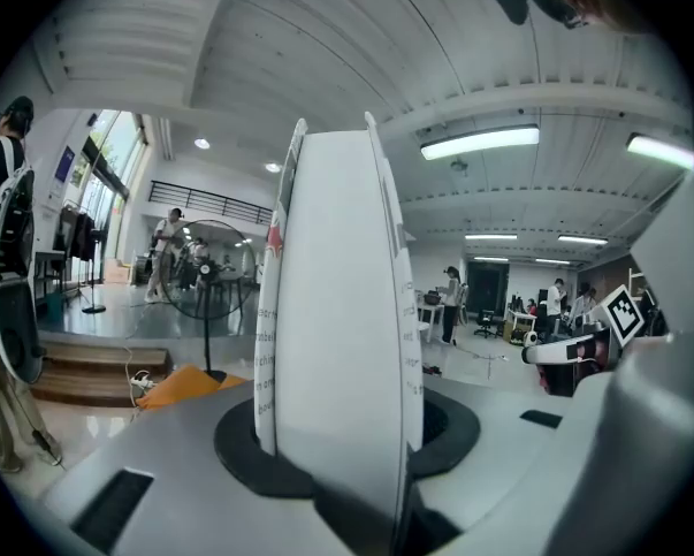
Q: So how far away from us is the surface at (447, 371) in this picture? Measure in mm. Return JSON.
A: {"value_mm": 2080}
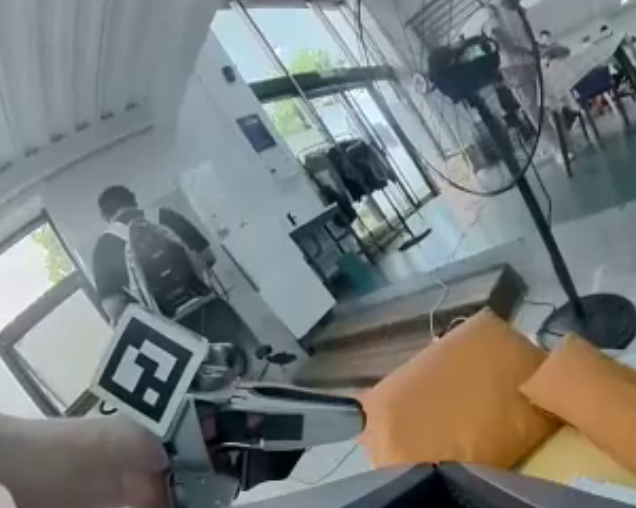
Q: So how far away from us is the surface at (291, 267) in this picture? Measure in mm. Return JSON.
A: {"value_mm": 2947}
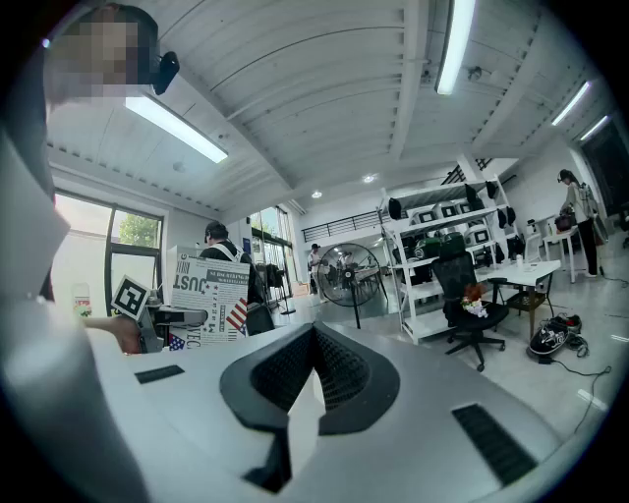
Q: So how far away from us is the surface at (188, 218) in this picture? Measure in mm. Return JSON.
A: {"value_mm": 2343}
